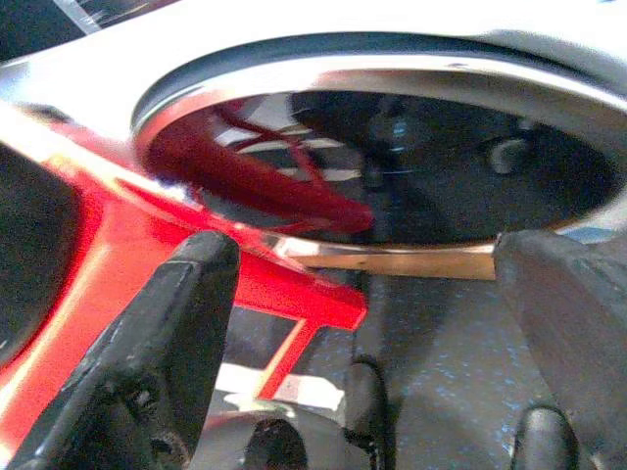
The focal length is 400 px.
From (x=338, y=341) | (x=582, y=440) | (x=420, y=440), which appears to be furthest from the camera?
(x=338, y=341)

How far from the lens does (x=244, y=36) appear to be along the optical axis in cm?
17.2

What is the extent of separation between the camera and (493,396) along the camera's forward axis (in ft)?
1.846

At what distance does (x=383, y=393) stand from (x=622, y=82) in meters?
0.572

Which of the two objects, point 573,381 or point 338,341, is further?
point 338,341

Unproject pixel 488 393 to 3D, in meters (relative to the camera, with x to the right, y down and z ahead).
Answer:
(0.251, 0.234, 0.567)

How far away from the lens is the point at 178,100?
219 mm

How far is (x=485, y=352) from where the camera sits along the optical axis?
0.582 m

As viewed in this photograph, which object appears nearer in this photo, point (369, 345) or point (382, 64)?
point (382, 64)

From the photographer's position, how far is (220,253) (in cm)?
8.6

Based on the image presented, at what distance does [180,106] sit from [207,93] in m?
0.022

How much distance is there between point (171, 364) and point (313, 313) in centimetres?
53.0

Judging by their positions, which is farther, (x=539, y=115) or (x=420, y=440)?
(x=420, y=440)

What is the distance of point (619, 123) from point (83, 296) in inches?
13.99

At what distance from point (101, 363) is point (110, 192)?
0.292 meters

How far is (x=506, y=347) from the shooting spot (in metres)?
0.572

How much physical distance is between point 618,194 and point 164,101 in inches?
11.53

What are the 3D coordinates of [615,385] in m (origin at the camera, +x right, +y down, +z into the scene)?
(0.049, 0.025, 0.064)

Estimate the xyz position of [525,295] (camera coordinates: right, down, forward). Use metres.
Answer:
(0.047, 0.014, 0.088)

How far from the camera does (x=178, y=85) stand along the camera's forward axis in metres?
0.212

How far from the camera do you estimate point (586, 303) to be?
0.223ft

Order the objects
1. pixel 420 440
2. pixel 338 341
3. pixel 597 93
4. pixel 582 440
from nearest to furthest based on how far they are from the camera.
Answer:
1. pixel 582 440
2. pixel 597 93
3. pixel 420 440
4. pixel 338 341

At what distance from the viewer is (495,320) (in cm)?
58.7
